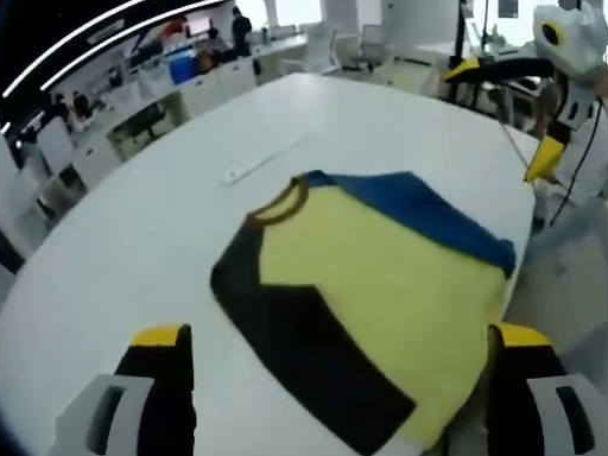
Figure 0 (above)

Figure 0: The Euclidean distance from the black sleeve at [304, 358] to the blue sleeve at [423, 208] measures 11.8in.
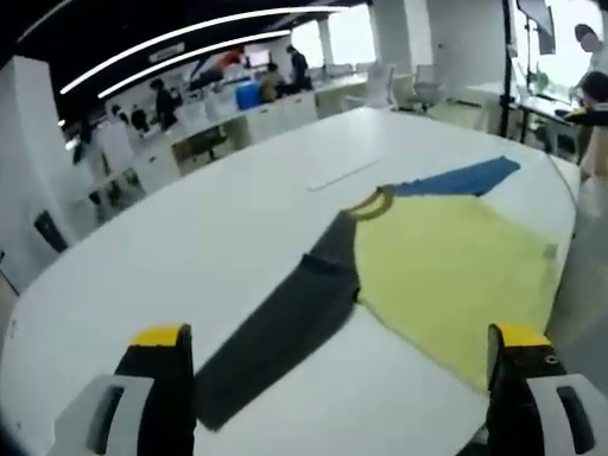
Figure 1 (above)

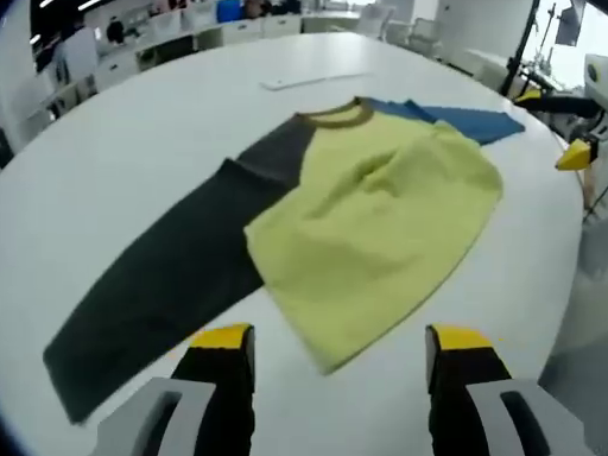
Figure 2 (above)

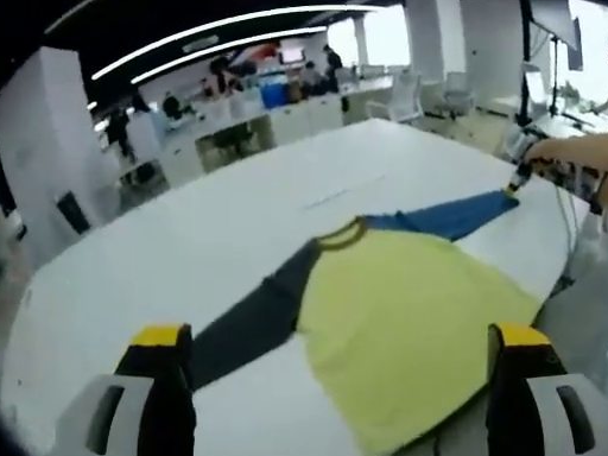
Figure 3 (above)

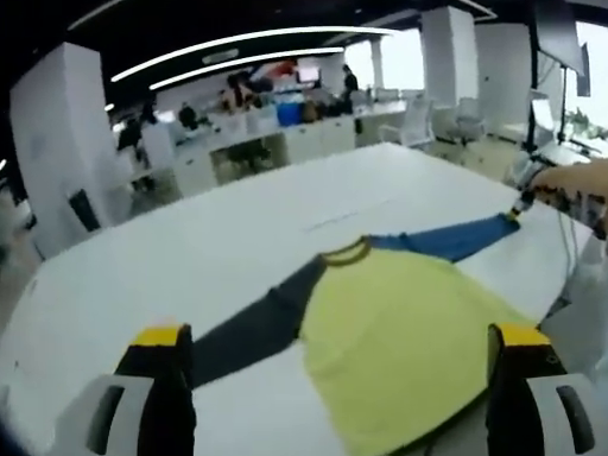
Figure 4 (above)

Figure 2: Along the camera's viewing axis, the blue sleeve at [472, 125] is 14.7in out.
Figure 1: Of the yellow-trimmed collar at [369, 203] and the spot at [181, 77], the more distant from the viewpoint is the spot at [181, 77].
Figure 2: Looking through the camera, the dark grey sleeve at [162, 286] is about 7.2in away.
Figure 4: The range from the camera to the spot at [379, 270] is 20.1in.
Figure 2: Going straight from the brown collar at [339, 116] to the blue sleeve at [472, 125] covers 10.6in.
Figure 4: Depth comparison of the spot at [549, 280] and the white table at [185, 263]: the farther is the white table at [185, 263].
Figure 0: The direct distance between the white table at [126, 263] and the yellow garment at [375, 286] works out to 19.7in.
